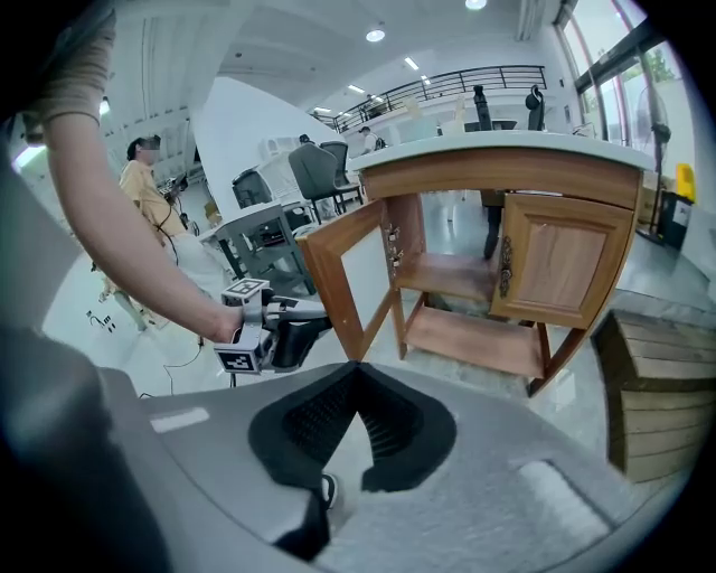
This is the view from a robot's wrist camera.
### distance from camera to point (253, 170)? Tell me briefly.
I'd say 1.55 m.

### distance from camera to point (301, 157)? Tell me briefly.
I'd say 1.07 m.

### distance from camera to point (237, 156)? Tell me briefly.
I'd say 2.06 m.

